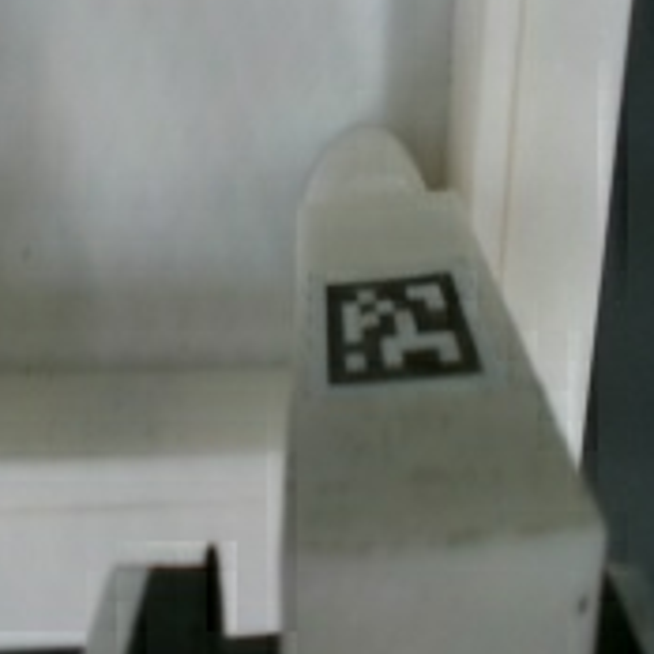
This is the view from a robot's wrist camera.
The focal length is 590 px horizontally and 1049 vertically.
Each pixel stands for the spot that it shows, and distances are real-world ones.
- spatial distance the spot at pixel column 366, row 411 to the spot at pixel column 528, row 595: 2.3 cm.
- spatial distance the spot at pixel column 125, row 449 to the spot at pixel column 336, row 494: 8.3 cm.
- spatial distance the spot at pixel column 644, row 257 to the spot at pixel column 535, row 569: 11.9 cm.
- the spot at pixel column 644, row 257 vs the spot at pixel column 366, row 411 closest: The spot at pixel column 366, row 411.
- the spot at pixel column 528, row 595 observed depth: 6.5 cm.
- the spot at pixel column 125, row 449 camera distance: 13.7 cm.
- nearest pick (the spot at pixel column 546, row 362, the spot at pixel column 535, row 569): The spot at pixel column 535, row 569.
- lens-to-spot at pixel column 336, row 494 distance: 6.8 cm.
